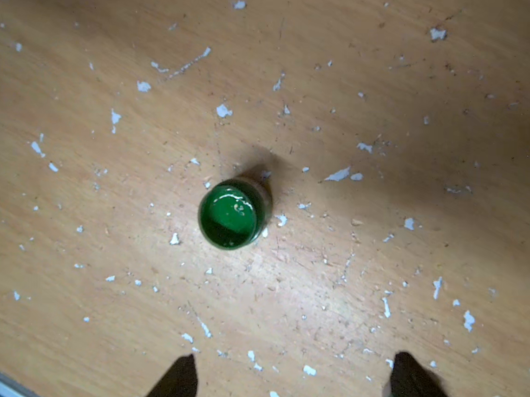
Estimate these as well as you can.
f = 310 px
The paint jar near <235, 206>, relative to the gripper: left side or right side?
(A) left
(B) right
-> (A)
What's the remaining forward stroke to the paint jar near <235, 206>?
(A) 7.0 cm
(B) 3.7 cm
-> (A)
